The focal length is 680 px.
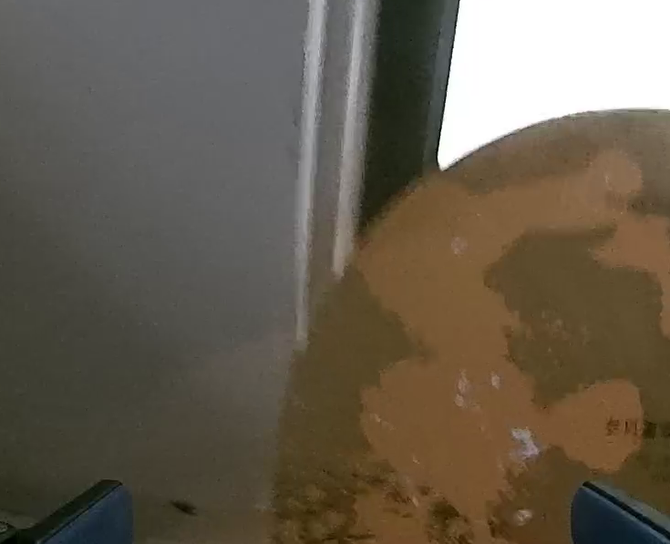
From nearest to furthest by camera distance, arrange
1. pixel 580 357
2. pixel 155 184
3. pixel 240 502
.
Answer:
pixel 580 357 → pixel 155 184 → pixel 240 502

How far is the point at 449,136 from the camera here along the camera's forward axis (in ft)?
1.367

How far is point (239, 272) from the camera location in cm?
32.5

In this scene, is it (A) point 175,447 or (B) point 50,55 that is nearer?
(B) point 50,55

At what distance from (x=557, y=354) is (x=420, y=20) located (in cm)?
21.5

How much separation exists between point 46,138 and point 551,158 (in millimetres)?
239

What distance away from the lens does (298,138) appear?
29.8 centimetres

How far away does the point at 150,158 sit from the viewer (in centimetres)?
30.7

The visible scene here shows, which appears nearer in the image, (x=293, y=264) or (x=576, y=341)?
(x=576, y=341)

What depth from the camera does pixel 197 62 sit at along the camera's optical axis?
288 mm

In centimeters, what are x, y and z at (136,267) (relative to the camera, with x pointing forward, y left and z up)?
(32.9, 9.9, 0.3)

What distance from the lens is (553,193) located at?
0.953ft

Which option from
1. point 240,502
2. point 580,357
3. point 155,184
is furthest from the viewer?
point 240,502

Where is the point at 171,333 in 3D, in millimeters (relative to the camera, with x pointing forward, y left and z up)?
(341, 84, -31)

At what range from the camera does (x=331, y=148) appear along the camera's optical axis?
31.4cm

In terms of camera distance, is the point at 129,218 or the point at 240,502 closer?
the point at 129,218

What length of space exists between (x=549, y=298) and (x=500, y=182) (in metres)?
0.056

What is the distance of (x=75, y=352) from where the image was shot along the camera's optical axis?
35.2 centimetres

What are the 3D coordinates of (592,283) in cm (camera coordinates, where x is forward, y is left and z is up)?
(27.8, -11.1, -0.4)

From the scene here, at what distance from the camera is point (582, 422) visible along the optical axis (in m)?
0.261

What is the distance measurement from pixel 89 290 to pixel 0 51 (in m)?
0.131

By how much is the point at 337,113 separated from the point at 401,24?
104 mm

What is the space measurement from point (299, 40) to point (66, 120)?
4.65 inches
